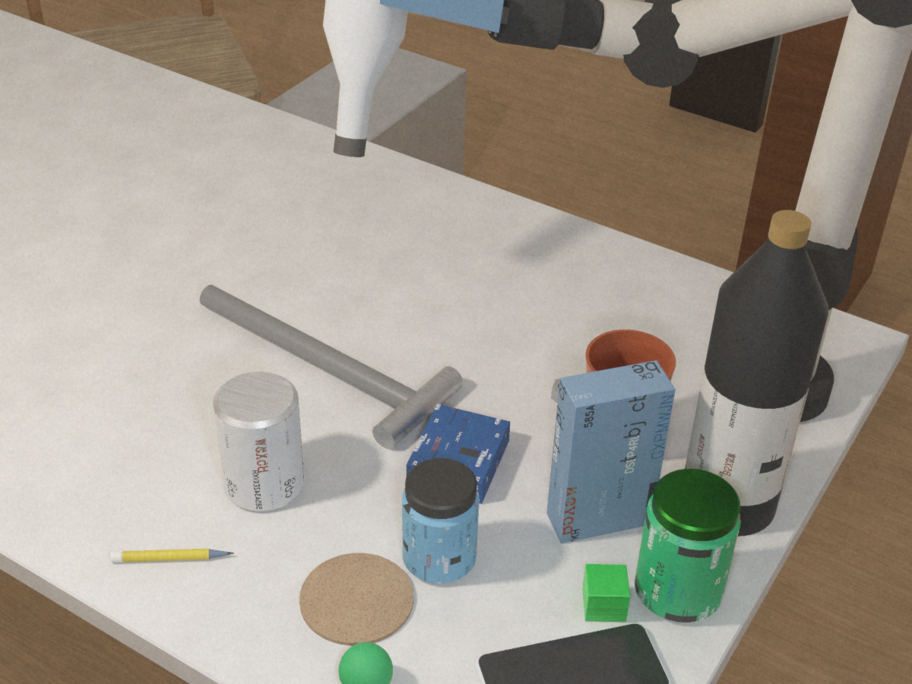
the depth at the spot at (364, 646)?
about 100.2 cm

Say the depth of the pen @ (166, 555).
about 111.1 cm

How much more distant from the viewpoint is the spot at (39, 204) than the jar @ (440, 520)?
about 48.4 cm

distance from camera to the spot at (754, 635)?
about 221.4 cm

What's the distance to the spot at (311, 565) from the camera position?
about 111.7 cm

What is the depth value of the box @ (463, 442)?
about 120.0 cm

